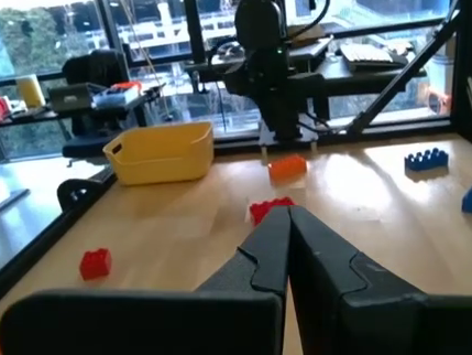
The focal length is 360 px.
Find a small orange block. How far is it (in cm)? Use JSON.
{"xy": [287, 168], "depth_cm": 65.6}
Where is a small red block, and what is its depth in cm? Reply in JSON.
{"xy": [96, 261], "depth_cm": 45.4}
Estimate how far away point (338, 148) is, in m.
0.76
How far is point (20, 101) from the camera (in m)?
2.54
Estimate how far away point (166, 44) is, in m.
3.31
